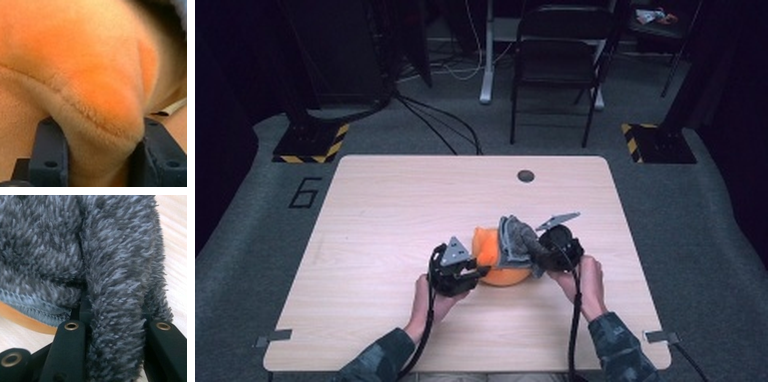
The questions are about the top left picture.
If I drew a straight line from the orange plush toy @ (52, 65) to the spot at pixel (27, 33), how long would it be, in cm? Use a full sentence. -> The estimated distance from the spot at pixel (27, 33) to the orange plush toy @ (52, 65) is 2.2 cm.
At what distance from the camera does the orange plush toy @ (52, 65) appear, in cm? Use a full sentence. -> Seen from the camera, the orange plush toy @ (52, 65) lies at a depth of 9.3 cm.
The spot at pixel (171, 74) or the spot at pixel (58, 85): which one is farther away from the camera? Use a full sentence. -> As for the spot at pixel (171, 74) and the spot at pixel (58, 85), the farther away is the spot at pixel (171, 74).
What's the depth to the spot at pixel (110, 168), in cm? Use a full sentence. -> Relative to the camera, the spot at pixel (110, 168) sits at a depth of 9.2 cm.
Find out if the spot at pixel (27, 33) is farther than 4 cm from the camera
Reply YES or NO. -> YES
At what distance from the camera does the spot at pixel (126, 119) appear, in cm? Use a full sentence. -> The distance from the camera to the spot at pixel (126, 119) is 8.7 cm.
